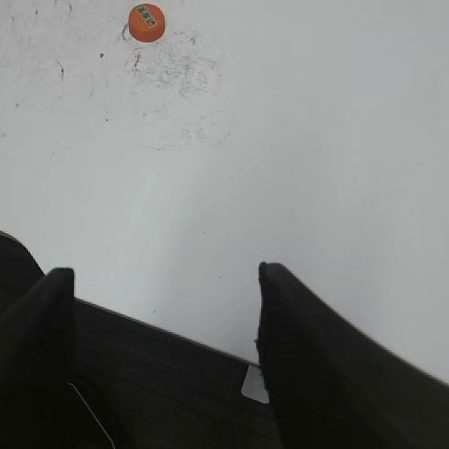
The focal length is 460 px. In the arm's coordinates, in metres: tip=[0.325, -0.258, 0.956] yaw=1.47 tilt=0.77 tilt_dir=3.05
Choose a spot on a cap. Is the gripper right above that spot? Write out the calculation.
Cap: pixel (147, 21)
Going straight down, the gripper lands at: (166, 365)
Offset right in the image ≈ -0.014 m
Offset up in the image ≈ 0.247 m
Image right, in the arm's axes = (cos(yaw), sin(yaw)) = (cos(1.47), sin(1.47)) = (0.101, 0.995)
Image up, in the arm's axes = (-sin(yaw), cos(yaw)) = (-0.995, 0.101)
Move = offset right × image right + offset up × image up = -0.014 × (0.101, 0.995) + 0.247 × (-0.995, 0.101) = (-0.247, 0.011) m
New position = tip + move = (0.325, -0.258) + (-0.247, 0.011) = (0.078, -0.247) m
Distance to move = √((-0.247)² + 0.011²) = 0.247 m
Lined up (within 0.02 m)? 0.247 ≥ 0.02, so no
